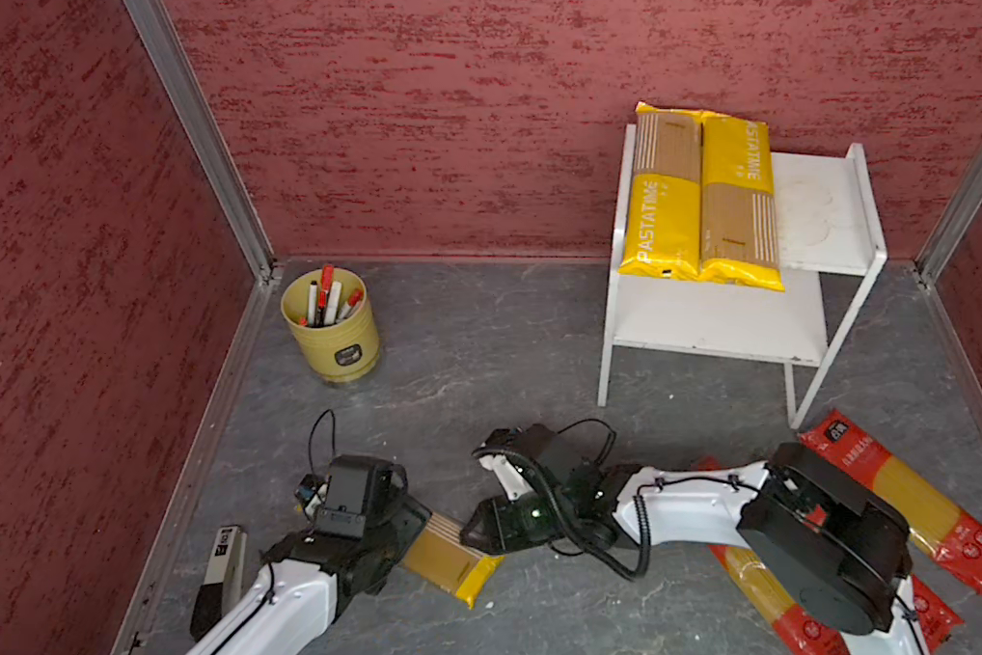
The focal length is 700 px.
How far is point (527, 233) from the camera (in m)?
1.222
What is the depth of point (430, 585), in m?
0.869
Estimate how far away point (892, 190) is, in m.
1.152
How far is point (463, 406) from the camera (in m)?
1.047
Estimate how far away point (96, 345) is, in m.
0.831
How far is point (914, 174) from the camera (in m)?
1.123
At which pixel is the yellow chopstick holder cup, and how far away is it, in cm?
(328, 308), 101.6 cm
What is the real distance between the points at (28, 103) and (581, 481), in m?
0.701
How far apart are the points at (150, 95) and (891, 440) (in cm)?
114.3
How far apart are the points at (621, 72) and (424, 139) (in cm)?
31.4
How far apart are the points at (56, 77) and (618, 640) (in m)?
0.902
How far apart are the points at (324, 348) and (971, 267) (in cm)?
103.6
